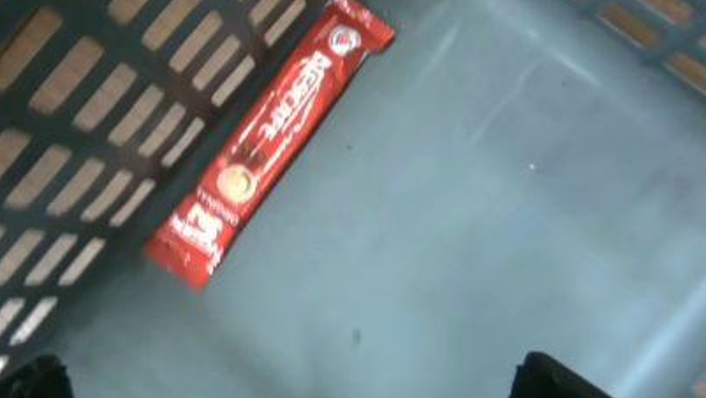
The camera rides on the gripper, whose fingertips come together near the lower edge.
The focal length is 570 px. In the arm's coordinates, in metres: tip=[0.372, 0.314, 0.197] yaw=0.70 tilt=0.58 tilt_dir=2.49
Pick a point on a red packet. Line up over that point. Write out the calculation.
Red packet: at (191, 243)
Where the gripper would land: (346, 295)
Offset right in the picture ≈ -0.074 m
Offset up in the picture ≈ 0.024 m
Picture right, in the arm's axes = (cos(yaw), sin(yaw)) = (cos(0.70), sin(0.70)) = (0.765, 0.644)
Picture up, in the arm's axes = (-sin(yaw), cos(yaw)) = (-0.644, 0.765)
Move = offset right × picture right + offset up × picture up = -0.074 × (0.765, 0.644) + 0.024 × (-0.644, 0.765) = (-0.072, -0.029) m
New position = tip + move = (0.372, 0.314) + (-0.072, -0.029) = (0.300, 0.285) m
Length of the move = √((-0.072)² + (-0.029)²) = 0.078 m
Already lined up (within 0.02 m)? 0.078 ≥ 0.02, so no
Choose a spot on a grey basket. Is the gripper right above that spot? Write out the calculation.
Grey basket: at (9, 23)
Where the gripper would land: (346, 295)
Offset right in the picture ≈ -0.076 m
Offset up in the picture ≈ 0.078 m
Picture right, in the arm's axes = (cos(yaw), sin(yaw)) = (cos(0.70), sin(0.70)) = (0.765, 0.644)
Picture up, in the arm's axes = (-sin(yaw), cos(yaw)) = (-0.644, 0.765)
Move = offset right × picture right + offset up × picture up = -0.076 × (0.765, 0.644) + 0.078 × (-0.644, 0.765) = (-0.108, 0.011) m
New position = tip + move = (0.372, 0.314) + (-0.108, 0.011) = (0.264, 0.325) m
Length of the move = √((-0.108)² + 0.011²) = 0.109 m
Lined up (within 0.02 m)? 0.109 ≥ 0.02, so no
